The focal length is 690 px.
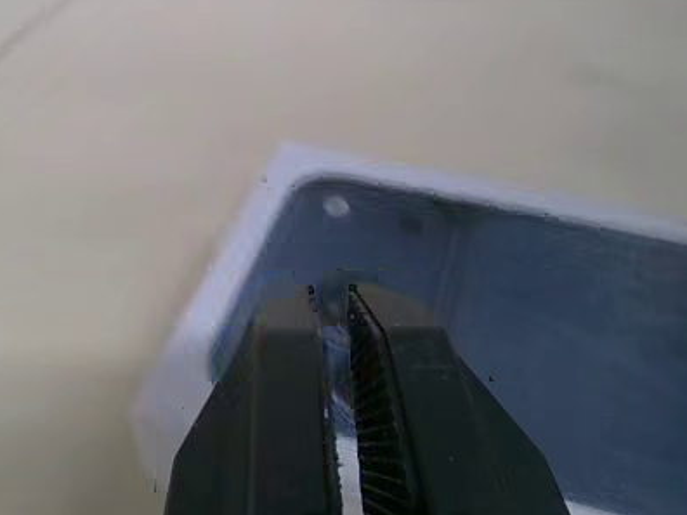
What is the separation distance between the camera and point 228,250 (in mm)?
145

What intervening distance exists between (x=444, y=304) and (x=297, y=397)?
0.245 feet

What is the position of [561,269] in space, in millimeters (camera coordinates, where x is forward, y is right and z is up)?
(149, 45, -3)

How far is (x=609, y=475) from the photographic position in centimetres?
11.8

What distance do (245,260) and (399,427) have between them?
81mm

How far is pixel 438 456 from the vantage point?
0.213ft

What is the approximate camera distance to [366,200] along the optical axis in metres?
0.161

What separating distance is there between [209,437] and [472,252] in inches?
3.74

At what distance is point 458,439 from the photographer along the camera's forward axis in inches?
2.62

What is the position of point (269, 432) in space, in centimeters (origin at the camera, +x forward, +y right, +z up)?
(6.5, -0.7, -1.7)

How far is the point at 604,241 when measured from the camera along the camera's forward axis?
0.154 metres

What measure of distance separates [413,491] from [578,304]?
0.090 metres

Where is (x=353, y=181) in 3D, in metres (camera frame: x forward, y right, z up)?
(0.165, 0.002, 0.018)

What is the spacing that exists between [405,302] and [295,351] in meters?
0.018

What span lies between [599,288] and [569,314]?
0.010 metres

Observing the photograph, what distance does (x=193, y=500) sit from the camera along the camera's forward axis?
0.200 ft

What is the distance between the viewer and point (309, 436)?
0.066 m

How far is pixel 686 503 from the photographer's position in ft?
0.381
